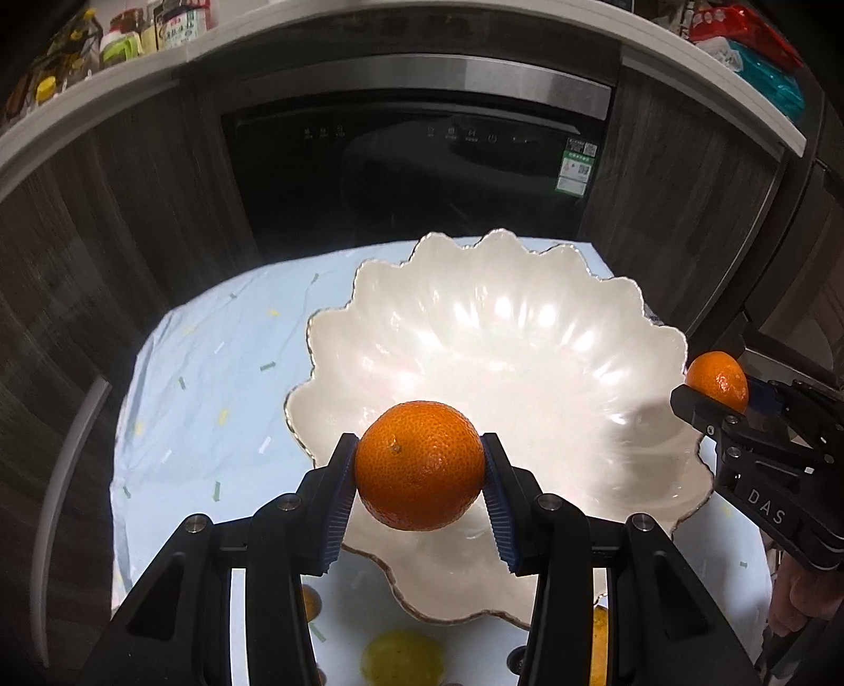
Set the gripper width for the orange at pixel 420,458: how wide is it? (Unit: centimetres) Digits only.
4.2
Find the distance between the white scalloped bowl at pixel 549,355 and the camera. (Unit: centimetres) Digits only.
25.6
